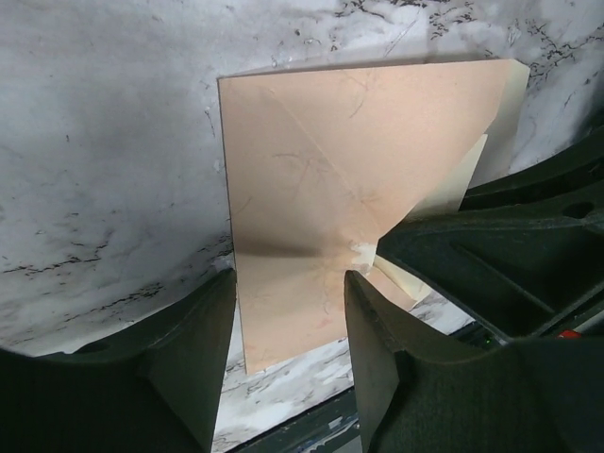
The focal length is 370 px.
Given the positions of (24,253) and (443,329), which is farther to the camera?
(443,329)

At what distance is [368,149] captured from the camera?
14.2cm

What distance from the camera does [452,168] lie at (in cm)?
16.4

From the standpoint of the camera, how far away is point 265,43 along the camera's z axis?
4.09 inches

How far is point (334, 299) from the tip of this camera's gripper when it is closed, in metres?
0.05

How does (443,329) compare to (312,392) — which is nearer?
(312,392)

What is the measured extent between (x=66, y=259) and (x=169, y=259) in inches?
1.23

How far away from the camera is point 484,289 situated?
16.6 cm

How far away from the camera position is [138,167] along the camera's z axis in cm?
10.5

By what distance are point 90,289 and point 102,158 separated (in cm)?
4.7

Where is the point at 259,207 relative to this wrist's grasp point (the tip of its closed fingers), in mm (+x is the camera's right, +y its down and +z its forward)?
(-10, -28, -13)

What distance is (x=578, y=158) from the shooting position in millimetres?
152

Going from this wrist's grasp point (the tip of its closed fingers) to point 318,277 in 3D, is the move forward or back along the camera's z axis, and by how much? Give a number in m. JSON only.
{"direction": "forward", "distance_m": 0.025}

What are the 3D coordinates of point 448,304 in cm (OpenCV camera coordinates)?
(13.0, 6.7, 33.5)

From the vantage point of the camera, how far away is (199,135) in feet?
0.36

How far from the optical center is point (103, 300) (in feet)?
0.41

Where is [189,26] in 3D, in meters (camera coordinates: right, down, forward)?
(-0.029, -0.051, 0.091)

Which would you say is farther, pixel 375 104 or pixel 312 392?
pixel 312 392

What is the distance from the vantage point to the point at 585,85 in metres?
0.23

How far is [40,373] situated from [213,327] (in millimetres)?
72

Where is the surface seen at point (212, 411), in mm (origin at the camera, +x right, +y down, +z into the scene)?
(-29, 56, 114)

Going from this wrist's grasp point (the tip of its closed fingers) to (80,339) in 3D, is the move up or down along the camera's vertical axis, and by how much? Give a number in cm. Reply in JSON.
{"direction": "down", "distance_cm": 1.9}

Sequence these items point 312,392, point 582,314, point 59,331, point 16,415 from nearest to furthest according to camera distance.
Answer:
point 16,415
point 59,331
point 582,314
point 312,392

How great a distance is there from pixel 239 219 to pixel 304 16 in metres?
0.07

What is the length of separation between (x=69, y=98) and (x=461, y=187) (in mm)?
153

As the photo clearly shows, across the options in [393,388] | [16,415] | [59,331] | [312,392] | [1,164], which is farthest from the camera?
[312,392]
